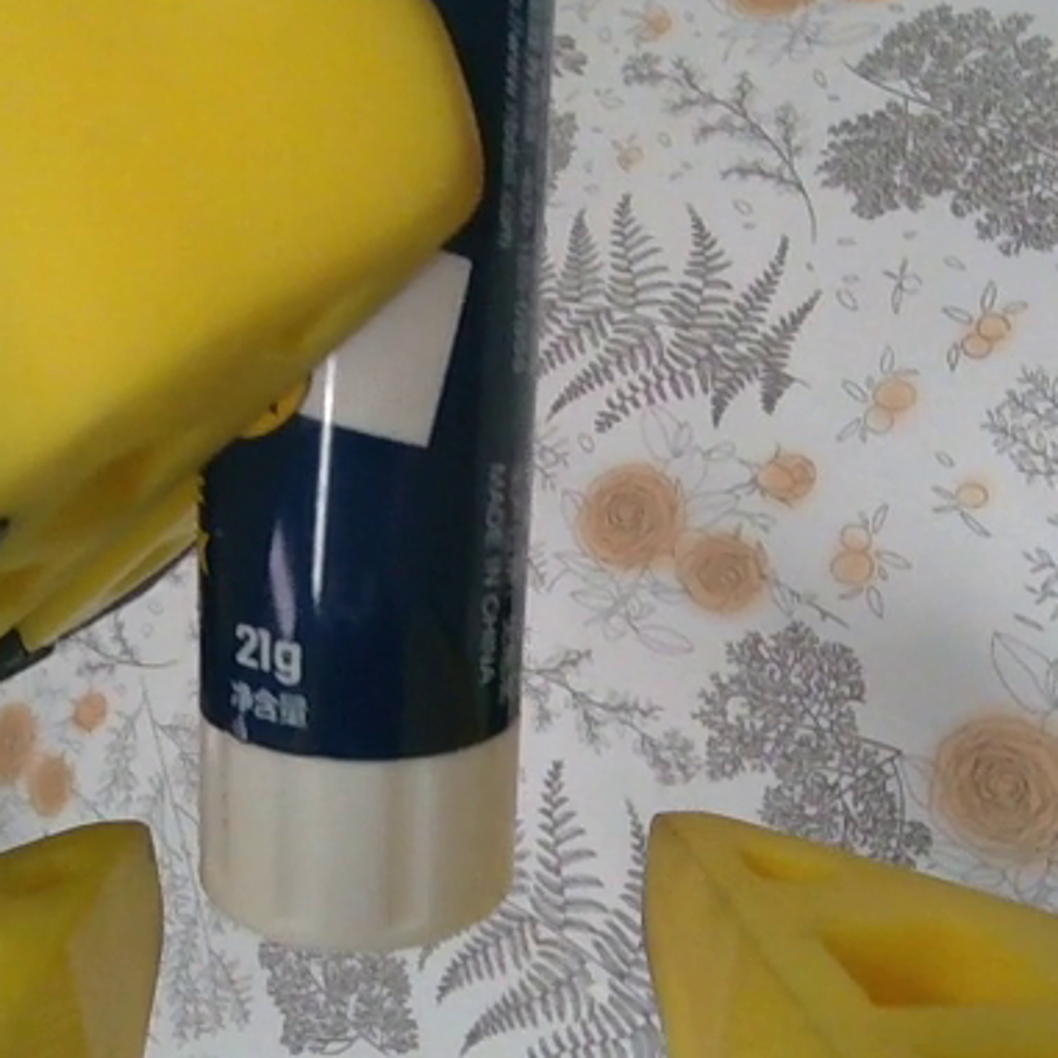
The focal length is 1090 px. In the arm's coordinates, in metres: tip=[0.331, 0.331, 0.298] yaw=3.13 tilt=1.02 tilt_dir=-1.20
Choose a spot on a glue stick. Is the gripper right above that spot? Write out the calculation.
Glue stick: at (365, 515)
Going straight down, the gripper lands at: (402, 870)
Offset right in the image ≈ 0.016 m, ignoring height (the point only appears left of the landing spot because of the viewpoint)
Offset up in the image ≈ 0.017 m
Image right, in the arm's axes = (cos(yaw), sin(yaw)) = (cos(3.13), sin(3.13)) = (-1.000, 0.012)
Image up, in the arm's axes = (-sin(yaw), cos(yaw)) = (-0.012, -1.000)
Move = offset right * image right + offset up * image up = 0.016 * (-1.000, 0.012) + 0.017 * (-0.012, -1.000) = (-0.016, -0.017) m
New position = tip + move = (0.331, 0.331) + (-0.016, -0.017) = (0.315, 0.314) m
Distance to move = sqrt((-0.016)^2 + (-0.017)^2) = 0.023 m
Lined up (within 0.02 m)? 0.023 >= 0.02, so no
